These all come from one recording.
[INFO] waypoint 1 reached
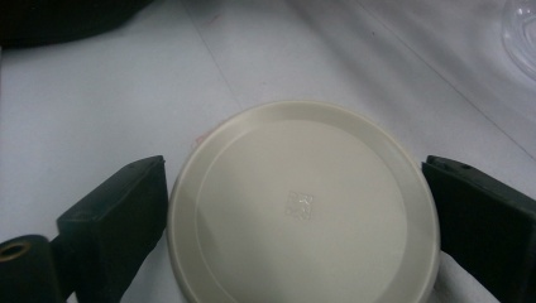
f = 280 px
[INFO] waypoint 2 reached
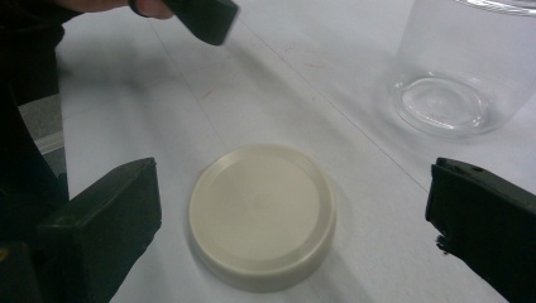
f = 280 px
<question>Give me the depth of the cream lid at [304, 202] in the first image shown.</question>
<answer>8.5 cm</answer>
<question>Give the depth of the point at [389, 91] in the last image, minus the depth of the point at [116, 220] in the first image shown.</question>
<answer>16.6 cm</answer>
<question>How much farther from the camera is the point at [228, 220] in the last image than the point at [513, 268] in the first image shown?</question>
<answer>8.4 cm</answer>
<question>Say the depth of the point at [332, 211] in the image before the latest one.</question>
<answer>8.3 cm</answer>
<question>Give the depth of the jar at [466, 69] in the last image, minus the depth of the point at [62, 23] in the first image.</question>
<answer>8.2 cm</answer>
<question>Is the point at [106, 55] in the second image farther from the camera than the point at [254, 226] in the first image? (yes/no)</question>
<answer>yes</answer>
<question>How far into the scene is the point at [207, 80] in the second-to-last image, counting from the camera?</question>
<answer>13.6 cm</answer>
